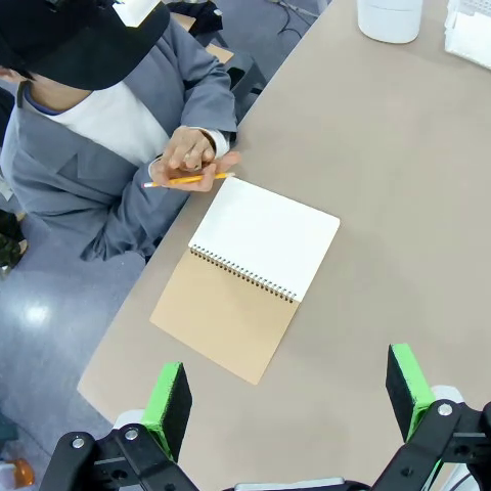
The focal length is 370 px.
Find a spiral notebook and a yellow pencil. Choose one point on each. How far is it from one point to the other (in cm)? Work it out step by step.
Spiral notebook: pixel (240, 280), depth: about 57.4 cm
Yellow pencil: pixel (145, 184), depth: about 52.9 cm
Gap across the image: about 20.2 cm
Depth gap = 57.4 - 52.9 = 4.5 cm
Total distance = sqrt(gap across the image^2 + depth gap^2) = sqrt(20.2^2 + 4.5^2) = 20.7 cm
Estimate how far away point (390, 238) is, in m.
0.54
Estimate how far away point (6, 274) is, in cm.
181.2
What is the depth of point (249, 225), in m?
0.59
